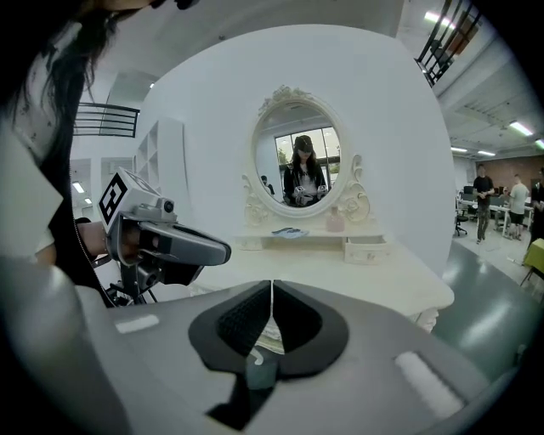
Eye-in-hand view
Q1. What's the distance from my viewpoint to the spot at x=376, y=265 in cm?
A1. 35.3 cm

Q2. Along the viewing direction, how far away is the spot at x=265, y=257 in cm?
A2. 56.4 cm

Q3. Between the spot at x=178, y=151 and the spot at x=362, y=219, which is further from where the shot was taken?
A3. the spot at x=178, y=151

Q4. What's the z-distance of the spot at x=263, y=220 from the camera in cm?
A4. 73.7 cm

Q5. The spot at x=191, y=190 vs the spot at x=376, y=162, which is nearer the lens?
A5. the spot at x=376, y=162

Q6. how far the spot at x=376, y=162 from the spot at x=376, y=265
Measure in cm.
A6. 43.5 cm

